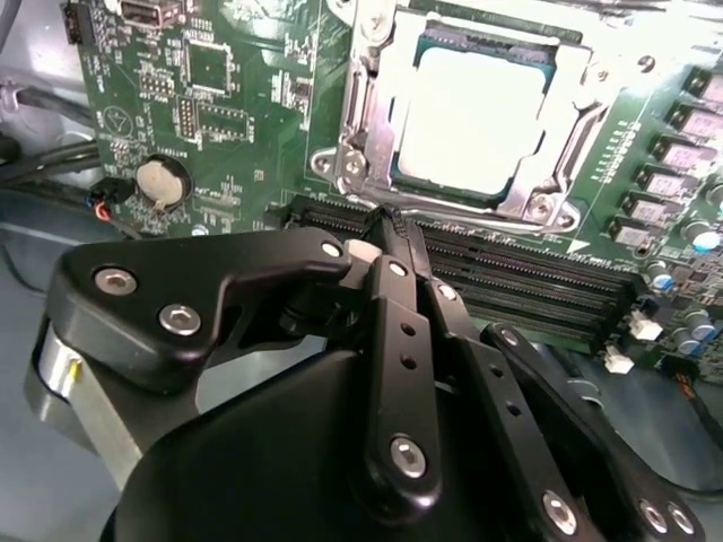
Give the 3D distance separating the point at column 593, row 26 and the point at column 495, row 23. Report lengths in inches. About 1.1in.
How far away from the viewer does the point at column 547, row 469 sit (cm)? 7.4cm from the camera.
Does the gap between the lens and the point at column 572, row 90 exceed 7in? no
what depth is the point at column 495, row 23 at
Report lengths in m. Approximately 0.134m.
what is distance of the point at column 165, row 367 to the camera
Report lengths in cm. Looks like 6.8cm.
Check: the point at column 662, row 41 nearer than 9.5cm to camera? no
